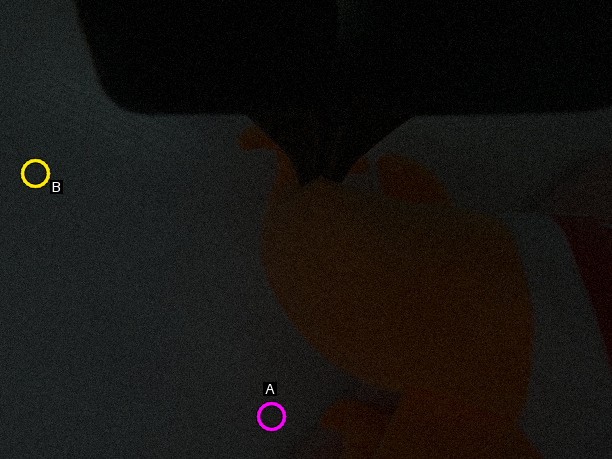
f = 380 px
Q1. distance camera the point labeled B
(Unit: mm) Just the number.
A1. 197

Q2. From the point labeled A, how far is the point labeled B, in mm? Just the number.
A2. 189

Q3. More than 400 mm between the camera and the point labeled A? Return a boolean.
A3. False

